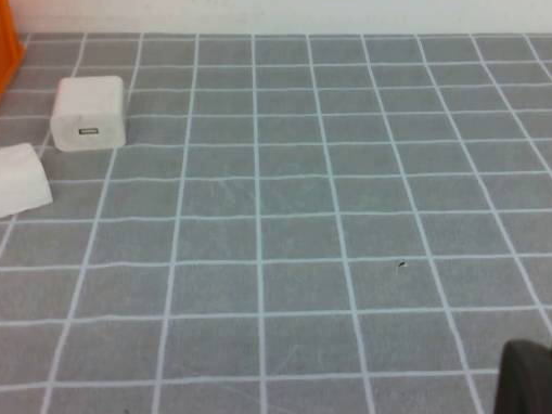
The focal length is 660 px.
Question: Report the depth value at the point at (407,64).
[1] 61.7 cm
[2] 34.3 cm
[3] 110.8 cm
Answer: [1] 61.7 cm

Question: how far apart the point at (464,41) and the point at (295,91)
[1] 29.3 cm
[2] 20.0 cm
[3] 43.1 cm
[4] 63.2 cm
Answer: [2] 20.0 cm

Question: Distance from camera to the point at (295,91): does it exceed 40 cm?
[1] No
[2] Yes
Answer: [2] Yes

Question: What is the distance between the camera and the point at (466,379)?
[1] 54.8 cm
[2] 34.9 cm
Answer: [2] 34.9 cm

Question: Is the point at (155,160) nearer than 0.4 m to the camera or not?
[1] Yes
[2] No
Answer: [2] No

